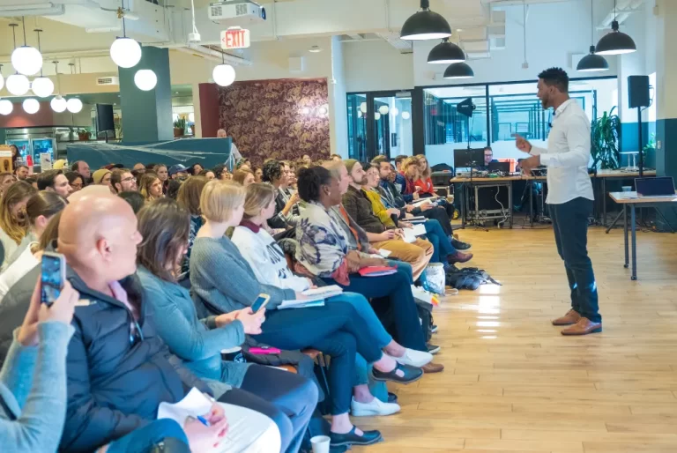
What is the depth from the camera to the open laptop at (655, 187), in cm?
694.1
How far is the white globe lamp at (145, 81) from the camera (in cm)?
977.3
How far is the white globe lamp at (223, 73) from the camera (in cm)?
993.0
